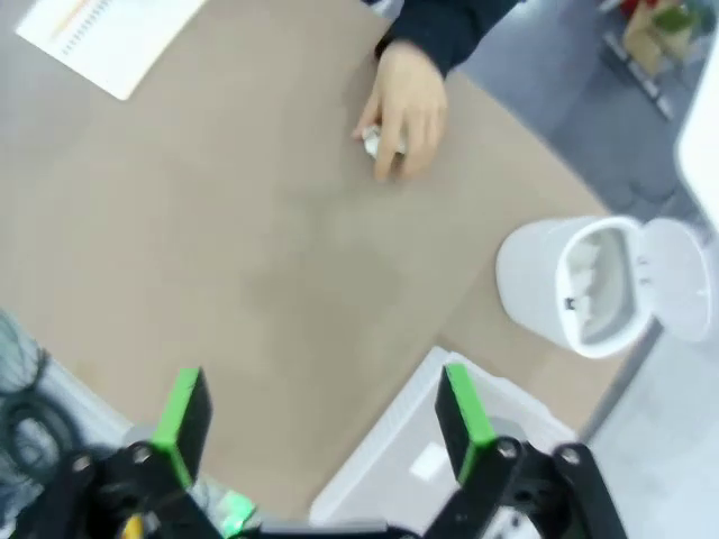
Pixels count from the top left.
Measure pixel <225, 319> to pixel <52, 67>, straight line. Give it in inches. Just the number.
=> 16.7
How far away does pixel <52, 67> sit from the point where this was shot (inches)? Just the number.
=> 14.9
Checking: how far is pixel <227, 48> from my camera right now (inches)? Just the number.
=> 16.0
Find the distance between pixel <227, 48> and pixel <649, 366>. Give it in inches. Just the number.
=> 73.3
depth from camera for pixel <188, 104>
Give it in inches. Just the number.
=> 16.1
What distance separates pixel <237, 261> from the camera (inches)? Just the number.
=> 17.2
